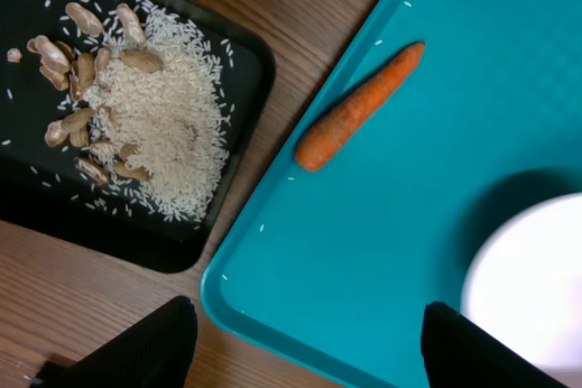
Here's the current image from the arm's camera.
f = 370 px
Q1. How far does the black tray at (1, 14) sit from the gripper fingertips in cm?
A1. 30.1 cm

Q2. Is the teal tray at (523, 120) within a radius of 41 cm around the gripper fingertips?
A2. yes

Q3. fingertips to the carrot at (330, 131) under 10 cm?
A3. no

